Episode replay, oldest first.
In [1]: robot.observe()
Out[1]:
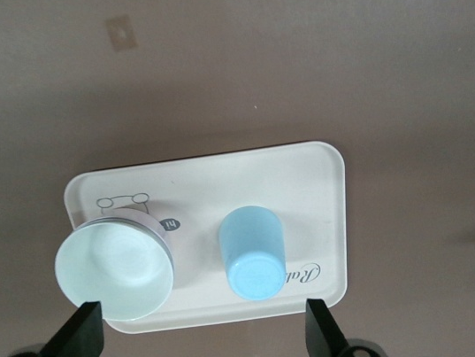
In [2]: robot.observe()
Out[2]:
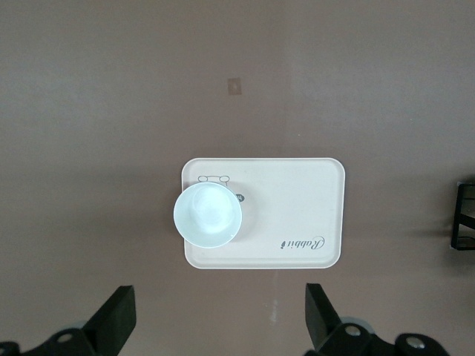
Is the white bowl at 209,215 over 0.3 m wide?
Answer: no
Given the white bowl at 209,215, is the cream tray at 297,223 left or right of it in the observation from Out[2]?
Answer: right
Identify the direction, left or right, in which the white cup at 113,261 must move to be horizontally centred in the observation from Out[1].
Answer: right
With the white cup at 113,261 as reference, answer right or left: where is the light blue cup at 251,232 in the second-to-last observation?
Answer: right
